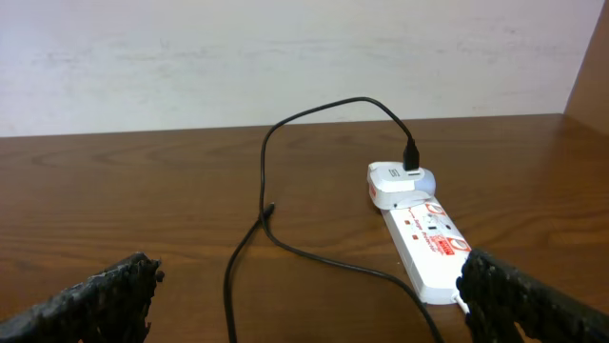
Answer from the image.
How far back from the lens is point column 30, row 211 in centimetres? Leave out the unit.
40.9

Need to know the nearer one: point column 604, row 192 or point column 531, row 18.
point column 604, row 192

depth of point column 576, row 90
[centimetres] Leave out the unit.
60.5

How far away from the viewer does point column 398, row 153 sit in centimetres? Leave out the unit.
51.2

